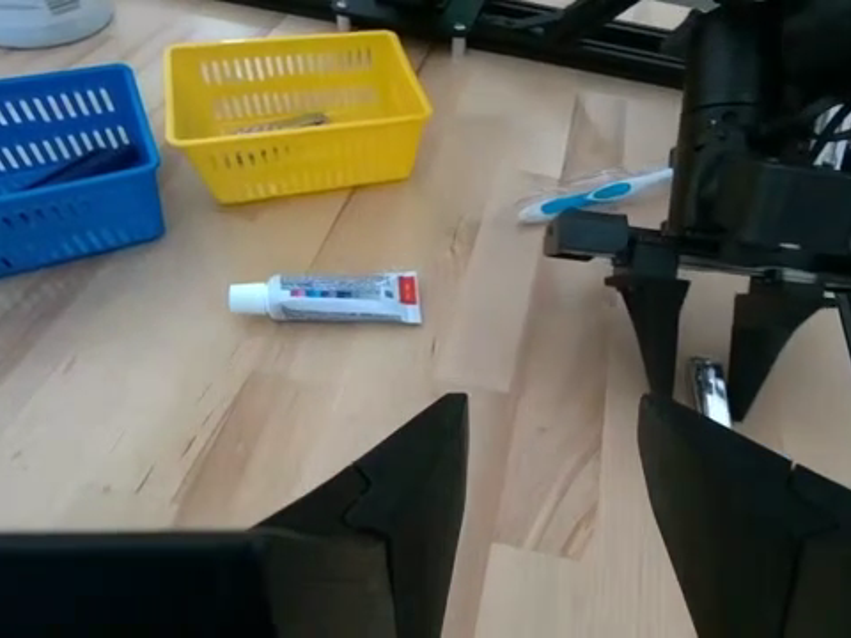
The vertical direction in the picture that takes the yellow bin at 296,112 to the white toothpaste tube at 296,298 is down.
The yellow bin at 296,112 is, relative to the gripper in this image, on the left.
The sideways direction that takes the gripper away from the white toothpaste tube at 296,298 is right.
